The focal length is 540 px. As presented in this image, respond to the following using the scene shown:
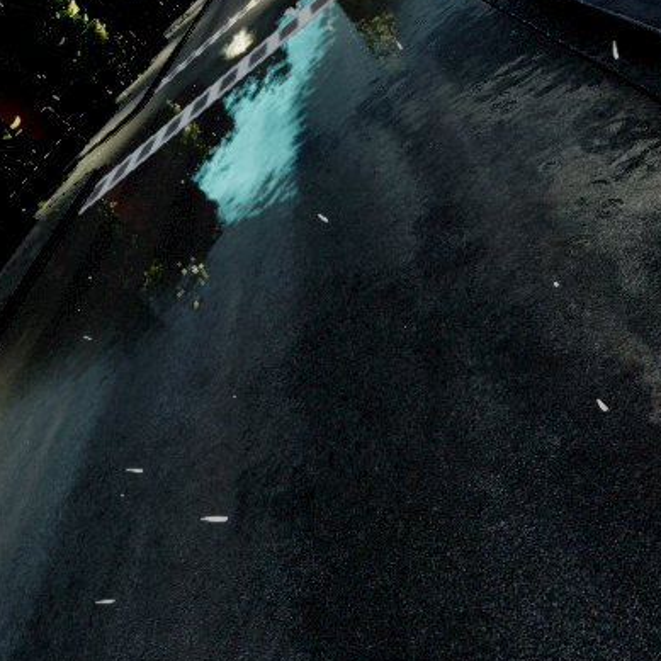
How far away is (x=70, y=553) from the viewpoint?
6378 millimetres

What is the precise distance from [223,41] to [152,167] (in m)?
13.8

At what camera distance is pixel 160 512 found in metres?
5.74

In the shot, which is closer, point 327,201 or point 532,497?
point 532,497

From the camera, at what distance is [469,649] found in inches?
119

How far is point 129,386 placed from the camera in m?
8.16

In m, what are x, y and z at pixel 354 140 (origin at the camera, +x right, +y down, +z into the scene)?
(0.40, -3.06, 8.55)

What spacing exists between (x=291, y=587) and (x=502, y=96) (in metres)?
5.81

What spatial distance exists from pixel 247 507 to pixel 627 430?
320 centimetres

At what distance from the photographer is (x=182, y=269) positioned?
988cm

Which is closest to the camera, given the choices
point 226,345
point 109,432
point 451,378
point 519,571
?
point 519,571

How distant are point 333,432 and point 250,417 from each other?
127 centimetres

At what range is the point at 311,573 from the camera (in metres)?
4.04

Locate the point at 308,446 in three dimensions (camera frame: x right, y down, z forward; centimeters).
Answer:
(-17, 101, 488)

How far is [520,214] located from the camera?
4.88 metres

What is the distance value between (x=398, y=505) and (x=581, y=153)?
3566 millimetres

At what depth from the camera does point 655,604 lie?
2572mm

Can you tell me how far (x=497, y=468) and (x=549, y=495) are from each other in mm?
406

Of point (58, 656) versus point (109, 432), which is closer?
point (58, 656)

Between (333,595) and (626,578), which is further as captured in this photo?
(333,595)

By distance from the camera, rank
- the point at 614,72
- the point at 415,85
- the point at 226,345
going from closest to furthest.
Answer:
the point at 614,72 < the point at 226,345 < the point at 415,85

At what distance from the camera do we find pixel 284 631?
3.90 metres

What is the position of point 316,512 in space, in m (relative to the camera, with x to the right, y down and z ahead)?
(-0.09, 1.41, 4.35)
